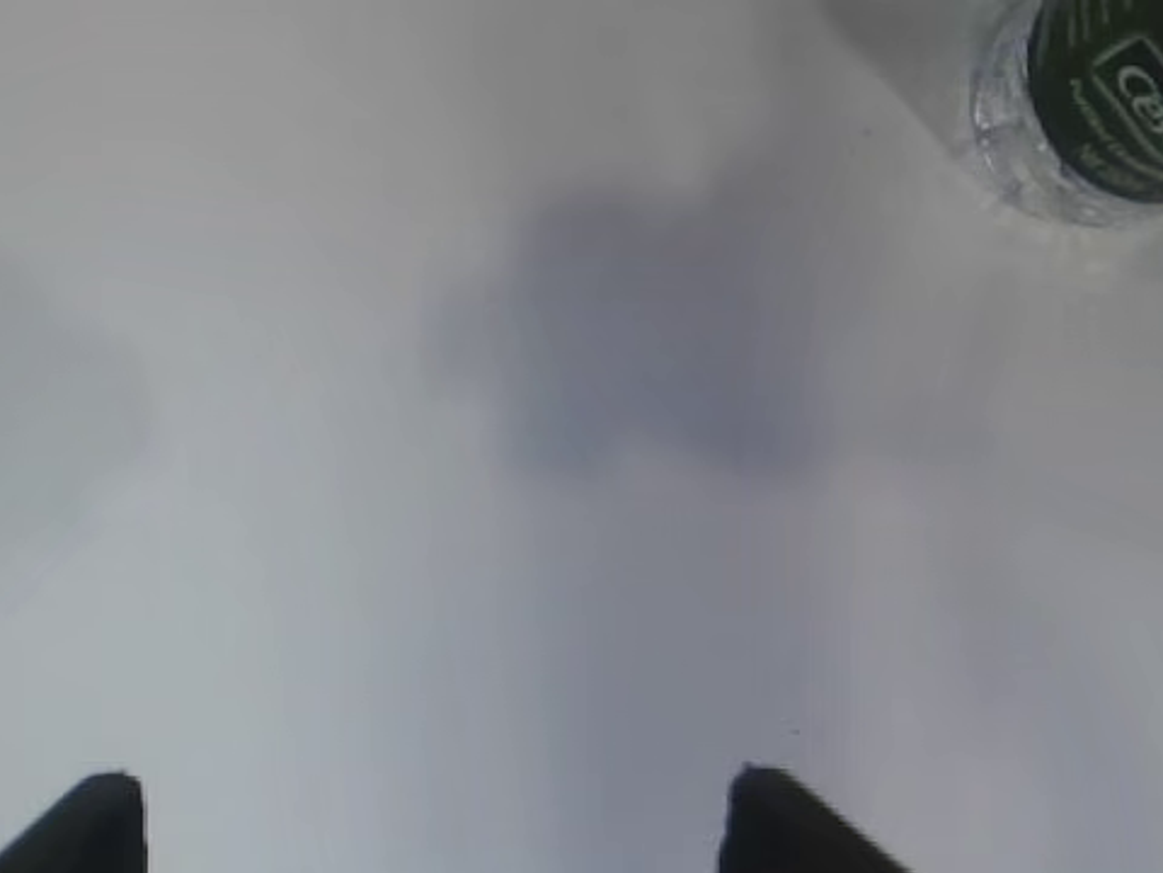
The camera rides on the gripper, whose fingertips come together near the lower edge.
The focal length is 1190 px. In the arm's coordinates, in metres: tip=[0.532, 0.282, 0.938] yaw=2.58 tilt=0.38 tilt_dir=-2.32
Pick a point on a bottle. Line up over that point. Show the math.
Bottle: at (1081, 78)
Where the gripper would land: (374, 679)
Error right in the picture ≈ 0.143 m
Error up in the picture ≈ 0.130 m
Picture right, in the arm's axes = (cos(yaw), sin(yaw)) = (cos(2.58), sin(2.58)) = (-0.846, 0.533)
Picture up, in the arm's axes = (-sin(yaw), cos(yaw)) = (-0.533, -0.846)
Move = error right × picture right + error up × picture up = 0.143 × (-0.846, 0.533) + 0.130 × (-0.533, -0.846) = (-0.190, -0.034) m
New position = tip + move = (0.532, 0.282) + (-0.190, -0.034) = (0.342, 0.248) m
Length of the move = √((-0.190)² + (-0.034)²) = 0.193 m
Already lined up (within 0.02 m)? 0.193 ≥ 0.02, so no
